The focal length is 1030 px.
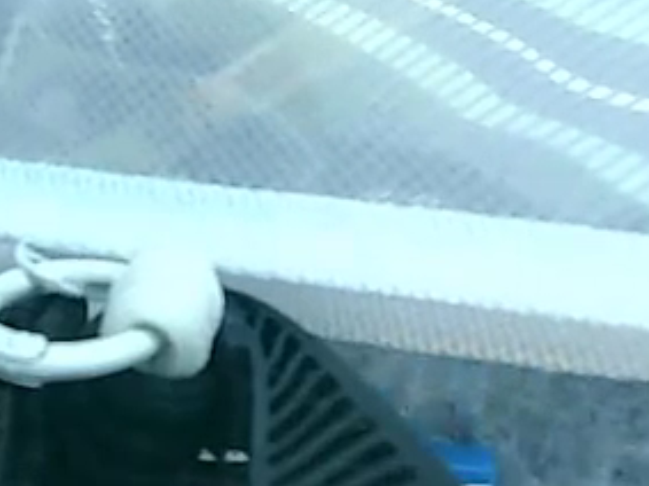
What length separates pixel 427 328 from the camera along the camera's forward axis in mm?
129

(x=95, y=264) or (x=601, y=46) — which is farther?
(x=601, y=46)

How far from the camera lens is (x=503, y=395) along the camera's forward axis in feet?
0.565

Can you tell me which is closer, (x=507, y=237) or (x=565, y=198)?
(x=507, y=237)

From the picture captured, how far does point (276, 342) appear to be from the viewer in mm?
112

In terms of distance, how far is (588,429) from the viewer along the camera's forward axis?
0.170 meters

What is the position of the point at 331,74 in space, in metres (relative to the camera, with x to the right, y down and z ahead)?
(0.001, -0.027, 0.165)

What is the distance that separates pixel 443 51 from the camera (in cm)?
16.6

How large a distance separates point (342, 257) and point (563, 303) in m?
0.027

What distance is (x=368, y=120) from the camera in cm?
16.2

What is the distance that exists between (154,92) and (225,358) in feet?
0.214

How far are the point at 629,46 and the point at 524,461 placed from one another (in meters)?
0.066

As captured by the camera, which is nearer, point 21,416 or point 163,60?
point 21,416

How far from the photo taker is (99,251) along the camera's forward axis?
0.122 meters

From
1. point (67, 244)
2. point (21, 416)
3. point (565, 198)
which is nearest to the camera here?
point (21, 416)

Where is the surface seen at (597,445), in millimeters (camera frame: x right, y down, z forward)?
(41, 30, 170)

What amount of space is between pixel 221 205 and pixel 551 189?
0.056 meters

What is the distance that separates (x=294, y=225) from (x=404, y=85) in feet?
0.157

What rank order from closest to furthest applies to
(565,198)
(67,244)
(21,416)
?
1. (21,416)
2. (67,244)
3. (565,198)

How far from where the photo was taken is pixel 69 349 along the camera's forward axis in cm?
10.2

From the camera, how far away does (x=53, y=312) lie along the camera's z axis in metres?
0.112

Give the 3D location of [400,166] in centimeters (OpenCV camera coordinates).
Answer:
(1.1, -1.2, 16.0)

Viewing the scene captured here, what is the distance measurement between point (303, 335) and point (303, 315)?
16 mm
